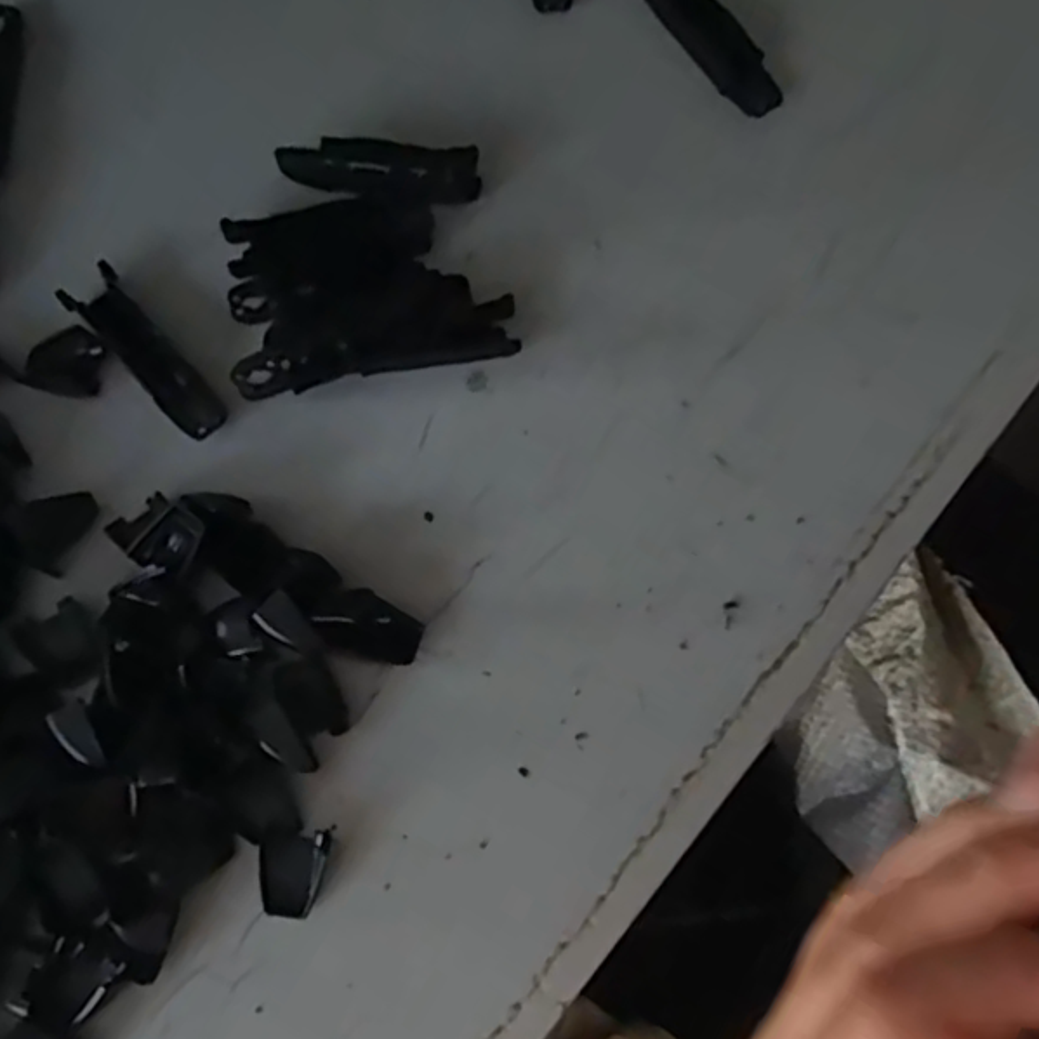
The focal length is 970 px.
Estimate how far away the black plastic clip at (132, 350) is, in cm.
29.8
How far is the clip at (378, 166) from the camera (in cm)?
30.9
